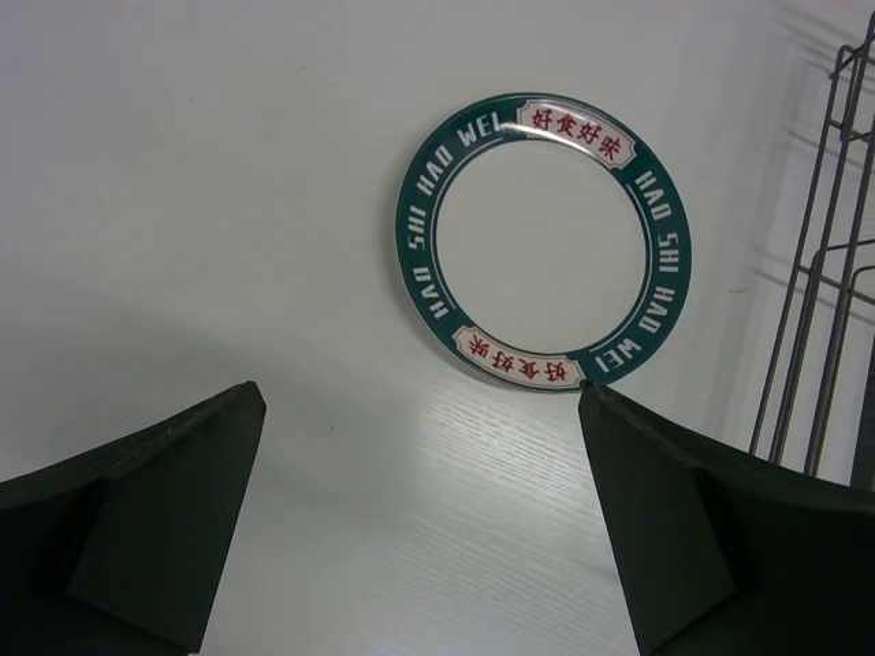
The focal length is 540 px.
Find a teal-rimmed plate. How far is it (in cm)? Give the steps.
Pixel: (544, 243)
Opposite edges: (543, 94), (543, 391)
Size in the image = 391 - 94 = 297 px
True size: about 17.9 cm
Depth = focal length * true size / size in the image = 540 * 17.9 / 297 = 32.5 cm
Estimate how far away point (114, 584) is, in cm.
8.3
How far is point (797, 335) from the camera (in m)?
0.346
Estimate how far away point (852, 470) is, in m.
0.337
